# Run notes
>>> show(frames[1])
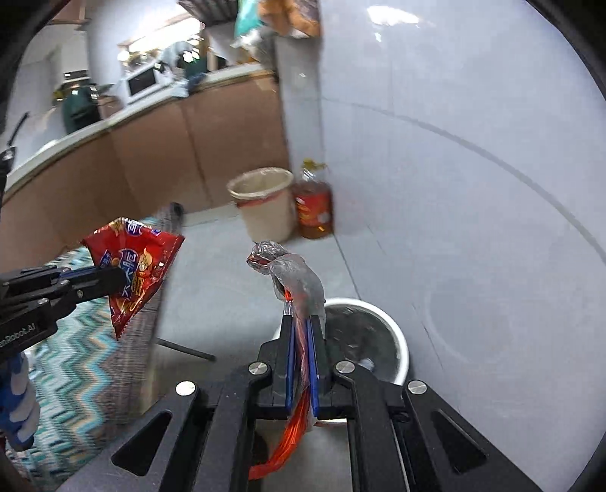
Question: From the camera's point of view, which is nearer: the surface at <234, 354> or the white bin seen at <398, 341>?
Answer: white bin seen at <398, 341>

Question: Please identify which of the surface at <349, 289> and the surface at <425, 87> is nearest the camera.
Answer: surface at <425, 87>

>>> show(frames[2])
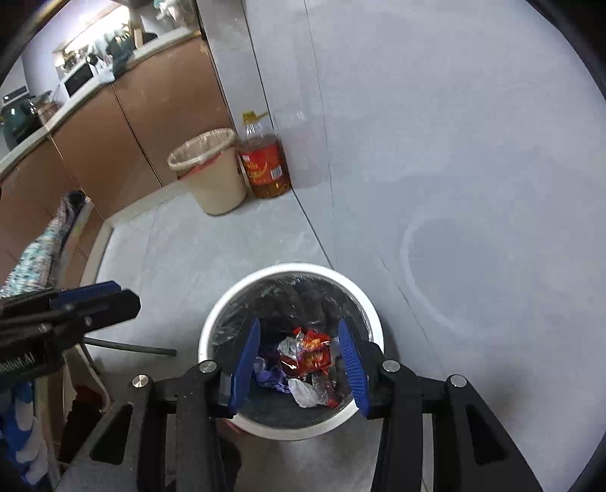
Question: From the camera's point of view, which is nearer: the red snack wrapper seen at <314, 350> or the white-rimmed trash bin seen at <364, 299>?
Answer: white-rimmed trash bin

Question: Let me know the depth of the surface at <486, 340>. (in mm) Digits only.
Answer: 124

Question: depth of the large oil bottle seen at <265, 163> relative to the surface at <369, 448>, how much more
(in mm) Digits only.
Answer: 418

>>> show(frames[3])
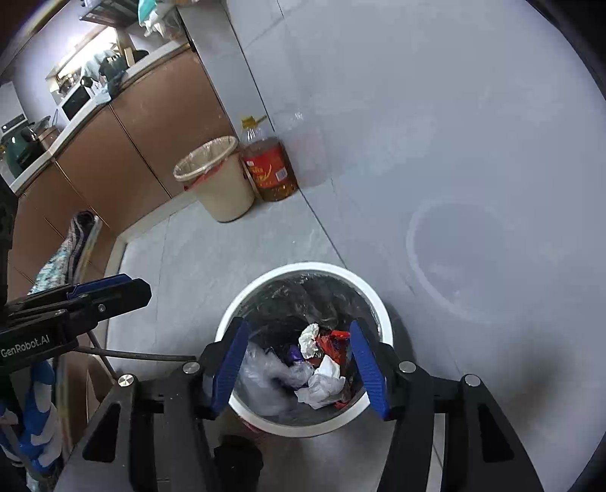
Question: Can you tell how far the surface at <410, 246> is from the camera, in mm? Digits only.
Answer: 211

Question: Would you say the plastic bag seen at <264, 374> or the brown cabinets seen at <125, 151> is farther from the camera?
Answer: brown cabinets

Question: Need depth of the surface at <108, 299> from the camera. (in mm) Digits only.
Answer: 105

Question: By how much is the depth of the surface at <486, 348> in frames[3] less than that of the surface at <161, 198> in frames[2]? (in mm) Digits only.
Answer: 917

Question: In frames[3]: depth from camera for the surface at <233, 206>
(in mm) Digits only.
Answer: 877

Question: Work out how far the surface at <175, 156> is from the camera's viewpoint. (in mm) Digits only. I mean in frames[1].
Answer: 979

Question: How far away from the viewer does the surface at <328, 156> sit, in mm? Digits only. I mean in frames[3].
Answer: 332

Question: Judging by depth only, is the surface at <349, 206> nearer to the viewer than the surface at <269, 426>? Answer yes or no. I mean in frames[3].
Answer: No.

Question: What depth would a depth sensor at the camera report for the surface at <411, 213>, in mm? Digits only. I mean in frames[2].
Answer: 188

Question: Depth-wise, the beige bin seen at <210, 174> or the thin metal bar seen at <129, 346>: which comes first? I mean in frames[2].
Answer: thin metal bar

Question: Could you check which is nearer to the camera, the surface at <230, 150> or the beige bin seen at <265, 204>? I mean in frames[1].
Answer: beige bin seen at <265, 204>

